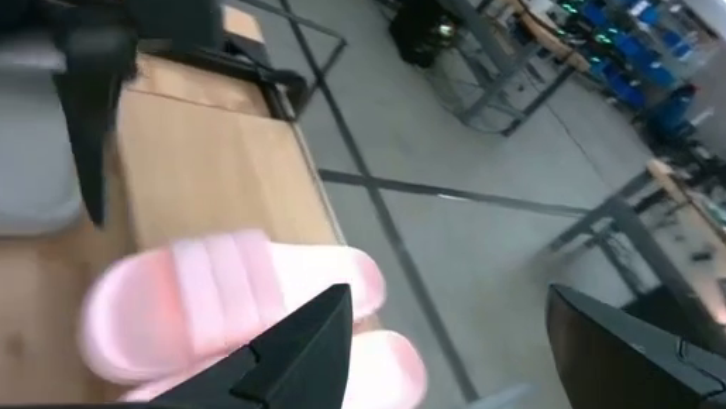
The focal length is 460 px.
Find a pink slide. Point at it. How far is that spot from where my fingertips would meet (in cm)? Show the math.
Where the fingertips would meet: at (462, 301), depth ≈ 10.9 cm
Pink slide: at (196, 295), depth ≈ 30.9 cm
Forward = object depth - fingertip depth = 30.9 - 10.9 = 20.0 cm
Right of the fingertips ≈ -16.0 cm
Down from the fingertips ≈ 3.0 cm
Straight-line distance = √(forward² + right² + down²) = √(20.0² + (-16.0)² + 3.0²) = 25.8 cm
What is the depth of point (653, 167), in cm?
259.1
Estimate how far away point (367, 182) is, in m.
2.22
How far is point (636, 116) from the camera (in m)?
4.95
